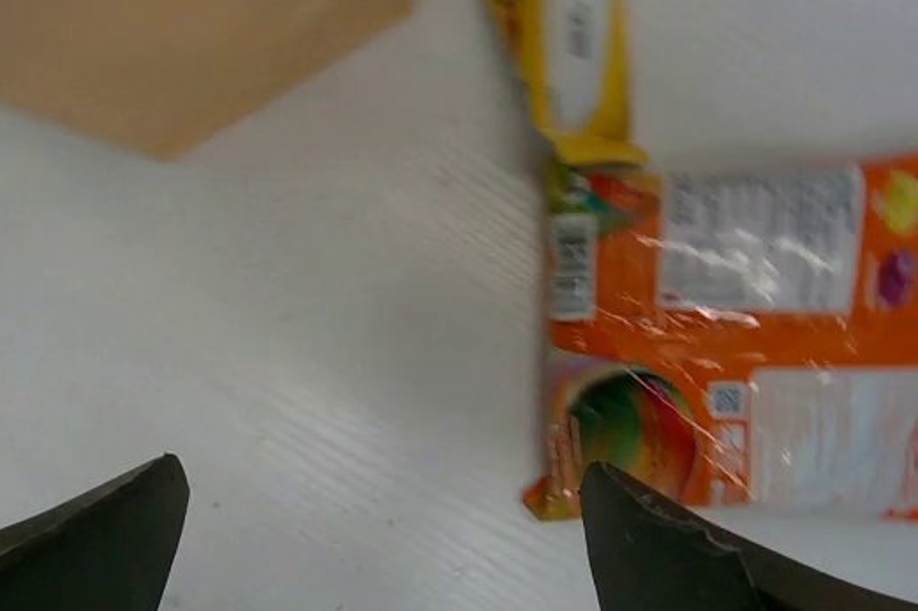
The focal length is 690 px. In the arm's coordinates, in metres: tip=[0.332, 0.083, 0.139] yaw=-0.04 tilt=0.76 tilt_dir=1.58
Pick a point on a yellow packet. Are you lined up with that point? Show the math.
Yellow packet: pixel (557, 14)
Where the gripper would land, going straight down: (411, 402)
Gap right in the image ≈ 0.046 m
Gap up in the image ≈ 0.125 m
Image right, in the arm's axes = (cos(yaw), sin(yaw)) = (cos(-0.04), sin(-0.04)) = (0.999, -0.040)
Image up, in the arm's axes = (-sin(yaw), cos(yaw)) = (0.040, 0.999)
Move = gap right × image right + gap up × image up = 0.046 × (0.999, -0.040) + 0.125 × (0.040, 0.999) = (0.051, 0.123) m
Target = tip + move = (0.332, 0.083) + (0.051, 0.123) = (0.383, 0.206) m
Length of the move = √(0.051² + 0.123²) = 0.133 m
Lined up (within 0.02 m)? 0.133 ≥ 0.02, so no
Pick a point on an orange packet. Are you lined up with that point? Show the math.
Orange packet: pixel (760, 331)
Where the gripper would land, going straight down: (411, 402)
Gap right in the image ≈ 0.117 m
Gap up in the image ≈ 0.030 m
Image right, in the arm's axes = (cos(yaw), sin(yaw)) = (cos(-0.04), sin(-0.04)) = (0.999, -0.040)
Image up, in the arm's axes = (-sin(yaw), cos(yaw)) = (0.040, 0.999)
Move = gap right × image right + gap up × image up = 0.117 × (0.999, -0.040) + 0.030 × (0.040, 0.999) = (0.118, 0.025) m
Target = tip + move = (0.332, 0.083) + (0.118, 0.025) = (0.450, 0.108) m
Length of the move = √(0.118² + 0.025²) = 0.121 m
Lined up (within 0.02 m)? 0.121 ≥ 0.02, so no
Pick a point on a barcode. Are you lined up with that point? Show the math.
Barcode: pixel (573, 238)
Where the gripper would land, going straight down: (411, 402)
Gap right in the image ≈ 0.057 m
Gap up in the image ≈ 0.061 m
Image right, in the arm's axes = (cos(yaw), sin(yaw)) = (cos(-0.04), sin(-0.04)) = (0.999, -0.040)
Image up, in the arm's axes = (-sin(yaw), cos(yaw)) = (0.040, 0.999)
Move = gap right × image right + gap up × image up = 0.057 × (0.999, -0.040) + 0.061 × (0.040, 0.999) = (0.059, 0.059) m
Target = tip + move = (0.332, 0.083) + (0.059, 0.059) = (0.391, 0.142) m
Length of the move = √(0.059² + 0.059²) = 0.083 m
Lined up (within 0.02 m)? 0.083 ≥ 0.02, so no
